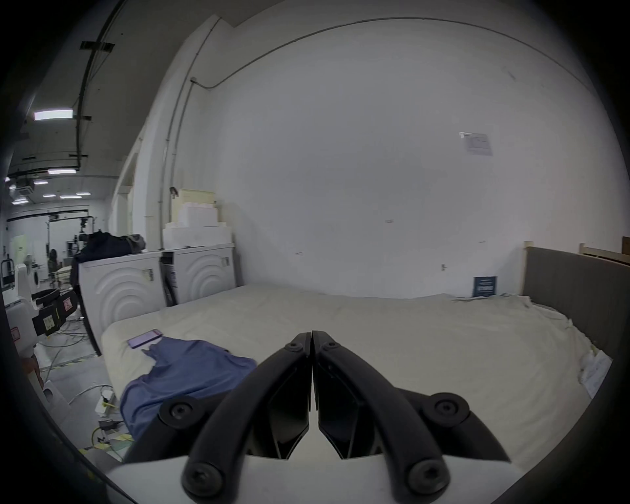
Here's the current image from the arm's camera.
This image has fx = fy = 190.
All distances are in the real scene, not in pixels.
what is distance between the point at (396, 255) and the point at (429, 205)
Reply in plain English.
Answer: The estimated distance from the point at (429, 205) to the point at (396, 255) is 0.375 m.
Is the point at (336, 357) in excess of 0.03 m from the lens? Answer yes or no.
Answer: yes
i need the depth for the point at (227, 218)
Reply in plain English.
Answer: From the viewpoint of this photo, the point at (227, 218) is 1.691 m away.
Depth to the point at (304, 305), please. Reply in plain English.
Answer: The camera is separated from the point at (304, 305) by 0.993 m.
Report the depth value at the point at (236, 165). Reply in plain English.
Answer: From where the picture was taken, the point at (236, 165) is about 1.581 m away.
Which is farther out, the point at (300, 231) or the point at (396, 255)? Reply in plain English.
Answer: Of the point at (300, 231) and the point at (396, 255), the one with the larger depth is the point at (300, 231).
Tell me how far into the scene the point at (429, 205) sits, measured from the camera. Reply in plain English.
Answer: Seen from the camera, the point at (429, 205) lies at a depth of 0.976 m.
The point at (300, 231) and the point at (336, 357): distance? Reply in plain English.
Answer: The point at (300, 231) and the point at (336, 357) are 1.306 m apart.
